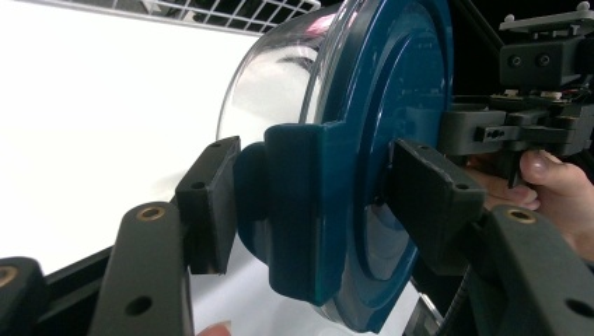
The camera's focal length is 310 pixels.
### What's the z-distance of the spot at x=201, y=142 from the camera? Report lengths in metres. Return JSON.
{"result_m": 0.436}

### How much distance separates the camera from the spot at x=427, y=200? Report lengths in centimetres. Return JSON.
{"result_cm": 8.6}

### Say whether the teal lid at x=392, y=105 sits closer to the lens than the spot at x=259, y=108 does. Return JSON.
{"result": true}

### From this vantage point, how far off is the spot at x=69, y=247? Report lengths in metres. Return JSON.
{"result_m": 0.274}

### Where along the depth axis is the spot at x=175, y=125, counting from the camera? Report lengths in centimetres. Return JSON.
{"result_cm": 42.1}

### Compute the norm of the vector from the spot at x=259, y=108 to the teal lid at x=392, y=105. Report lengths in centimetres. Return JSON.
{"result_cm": 5.7}

